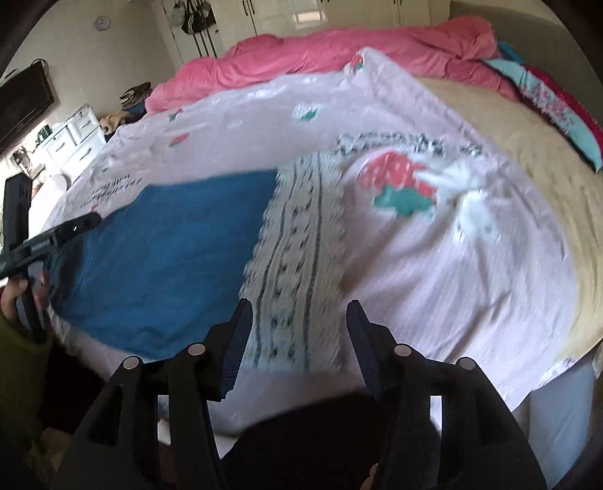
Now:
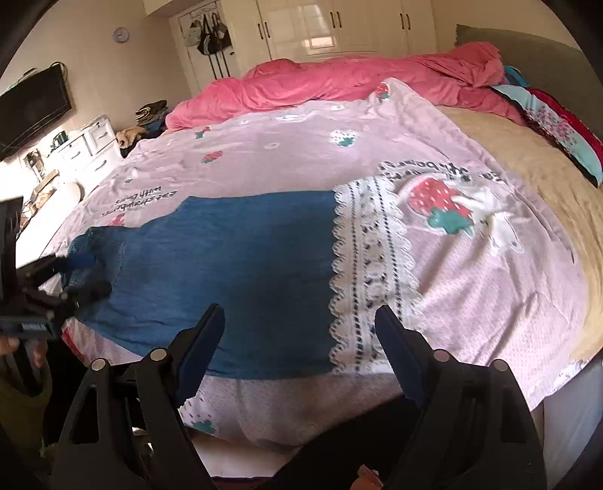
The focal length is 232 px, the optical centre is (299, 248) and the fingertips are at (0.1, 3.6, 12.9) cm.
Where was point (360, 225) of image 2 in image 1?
[292, 207]
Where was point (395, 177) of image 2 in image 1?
[351, 151]
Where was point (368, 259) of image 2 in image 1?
[290, 243]
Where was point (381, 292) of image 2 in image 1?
[293, 281]
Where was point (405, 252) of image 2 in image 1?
[334, 237]
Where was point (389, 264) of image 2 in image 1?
[310, 250]
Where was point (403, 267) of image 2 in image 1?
[327, 254]
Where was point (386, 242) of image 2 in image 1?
[314, 225]
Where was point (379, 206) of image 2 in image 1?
[317, 184]
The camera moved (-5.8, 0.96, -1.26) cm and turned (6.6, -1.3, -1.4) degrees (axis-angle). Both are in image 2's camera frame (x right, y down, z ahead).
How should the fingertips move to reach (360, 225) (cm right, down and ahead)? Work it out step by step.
Match in image 1: (292, 207)
Lens distortion: small
Without the rotation = (292, 207) rotated by (-6.6, 1.3, 1.4) degrees = (298, 234)
Shift in x = 298 − 360 = -62 px
Pixels from centre = 298 − 299 = -1 px
Depth = (focal length × move right − pixels from centre × move ahead) / shift = (232 × (-5.8) − (-1) × (-1.26)) / (-62) = (-1345.6 − 1.26) / (-62) = -1346.86 / (-62) = 21.7 cm
Right of the camera ≈ 5.9 cm
Down from the camera ≈ -2.1 cm
From the fingertips = (right, down, depth) − fingertips = (5.9, -2.1, 21.7) − (0.1, 3.6, 12.9) = (5.8, -5.7, 8.8) cm
Would the fingertips close on that exact spot? no
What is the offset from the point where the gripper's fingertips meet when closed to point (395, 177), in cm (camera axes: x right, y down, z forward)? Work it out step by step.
Match in image 1: (351, 151)
Lens distortion: too large to triangulate
Estimated depth ≈ 28.4 cm
Right of the camera ≈ 13.0 cm
Down from the camera ≈ -9.6 cm
From the fingertips = (right, down, depth) − fingertips = (13.0, -9.6, 28.4) − (0.1, 3.6, 12.9) = (12.9, -13.2, 15.5) cm
Would the fingertips close on that exact spot? no
